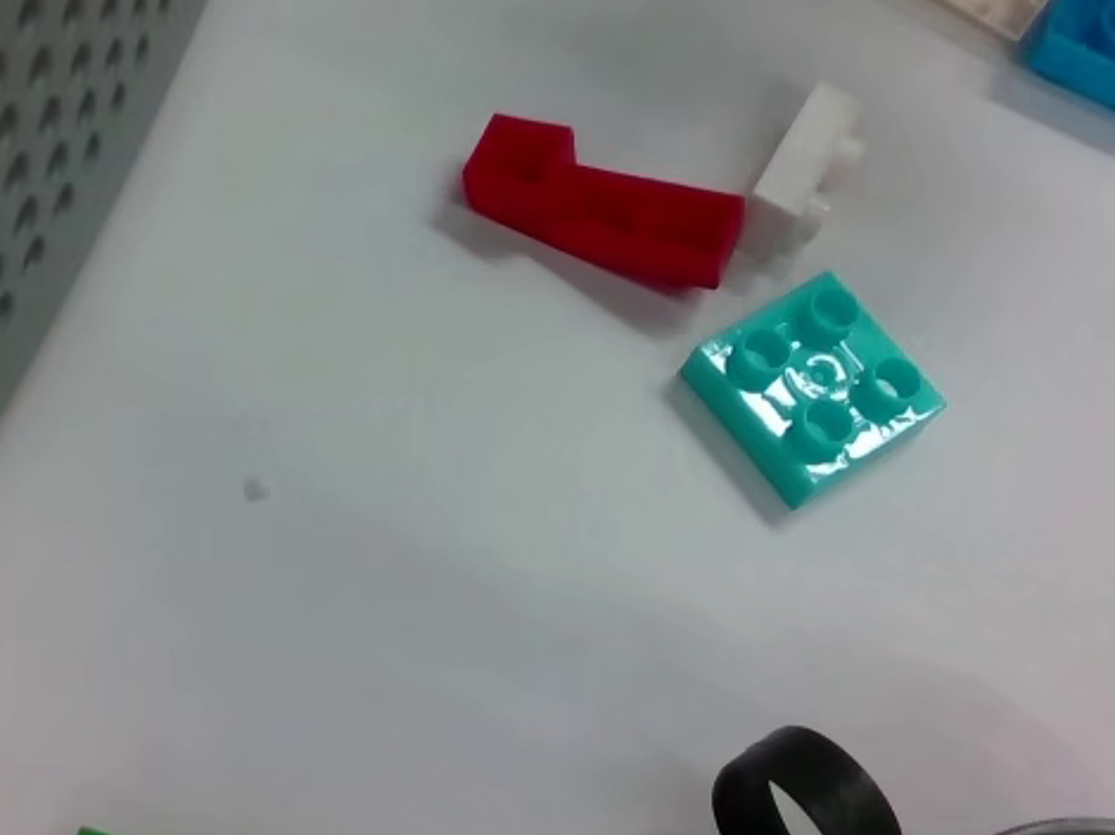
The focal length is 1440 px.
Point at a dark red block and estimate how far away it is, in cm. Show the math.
Position in the image: (653, 231)
Opposite edges: (473, 153), (729, 254)
Size in pixels = √((729 − 473)² + (254 − 153)²) = 275 px
True size ≈ 4.9 cm
Depth = focal length × true size ÷ size in pixels = 1440 × 4.9 ÷ 275 = 25.7 cm
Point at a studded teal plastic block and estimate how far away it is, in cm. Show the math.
Position in the image: (805, 383)
Opposite edges: (753, 316), (872, 458)
Size in pixels = √((872 − 753)² + (458 − 316)²) = 185 px
True size ≈ 3.1 cm
Depth = focal length × true size ÷ size in pixels = 1440 × 3.1 ÷ 185 = 24.1 cm
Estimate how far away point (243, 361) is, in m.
0.251
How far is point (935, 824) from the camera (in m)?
0.225
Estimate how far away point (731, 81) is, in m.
0.289
